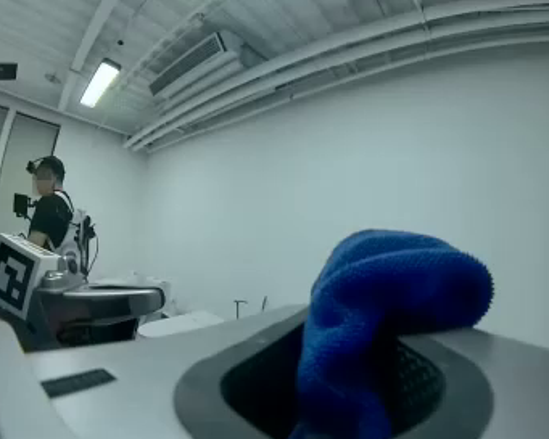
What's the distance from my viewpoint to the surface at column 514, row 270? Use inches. Roughly 37.9 inches.
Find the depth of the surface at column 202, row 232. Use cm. It's 280.8 centimetres away.
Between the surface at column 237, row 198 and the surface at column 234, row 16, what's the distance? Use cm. Close to 162.5 centimetres.
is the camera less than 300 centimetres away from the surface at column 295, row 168 yes
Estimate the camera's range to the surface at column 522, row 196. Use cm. 94.1 centimetres from the camera.
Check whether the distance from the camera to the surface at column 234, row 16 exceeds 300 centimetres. no
